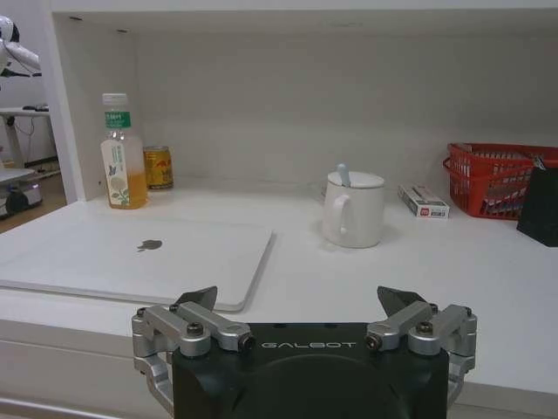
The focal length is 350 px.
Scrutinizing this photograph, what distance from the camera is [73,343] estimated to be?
329 mm

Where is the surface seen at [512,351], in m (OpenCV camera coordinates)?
(0.208, 0.123, 0.307)

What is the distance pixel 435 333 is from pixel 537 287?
368mm

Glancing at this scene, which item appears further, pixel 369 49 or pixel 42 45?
pixel 42 45

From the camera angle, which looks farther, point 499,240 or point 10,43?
point 10,43

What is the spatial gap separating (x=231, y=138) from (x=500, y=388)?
2.284 feet

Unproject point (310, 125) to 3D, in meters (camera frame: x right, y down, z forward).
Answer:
(0.067, -0.203, 0.778)

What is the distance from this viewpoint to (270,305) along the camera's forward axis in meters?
0.36

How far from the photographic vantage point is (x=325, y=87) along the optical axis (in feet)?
2.44

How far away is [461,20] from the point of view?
0.53m

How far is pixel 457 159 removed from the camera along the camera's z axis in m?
0.65

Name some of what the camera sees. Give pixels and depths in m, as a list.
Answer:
- white mug (352,209): 0.480 m
- green-capped bottle (122,153): 0.589 m
- small box (422,202): 0.640 m
- silver laptop (139,258): 0.430 m

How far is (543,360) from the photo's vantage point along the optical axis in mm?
298

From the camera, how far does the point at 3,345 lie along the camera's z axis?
1.134 feet

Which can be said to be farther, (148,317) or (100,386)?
(100,386)

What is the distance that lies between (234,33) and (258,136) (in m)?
0.22

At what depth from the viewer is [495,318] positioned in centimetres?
35.1

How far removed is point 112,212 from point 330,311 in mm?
449
